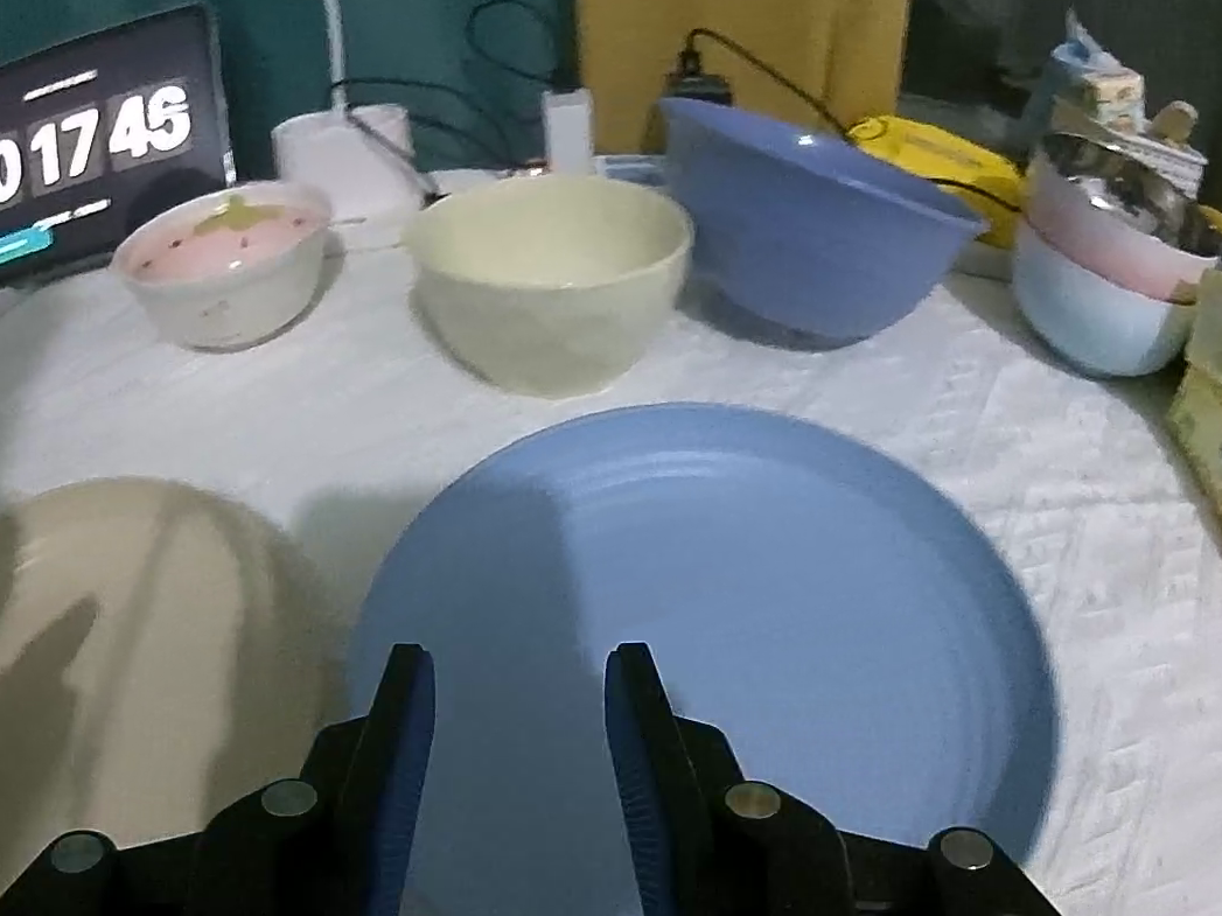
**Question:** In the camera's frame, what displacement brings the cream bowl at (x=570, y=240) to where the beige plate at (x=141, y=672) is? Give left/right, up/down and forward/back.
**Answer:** 14.9cm to the left, then 18.0cm down, then 13.3cm back

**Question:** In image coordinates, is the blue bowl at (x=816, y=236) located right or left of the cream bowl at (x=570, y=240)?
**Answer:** right

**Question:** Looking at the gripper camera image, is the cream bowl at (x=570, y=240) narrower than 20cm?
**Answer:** yes

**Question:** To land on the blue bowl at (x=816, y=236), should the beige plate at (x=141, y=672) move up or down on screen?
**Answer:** up

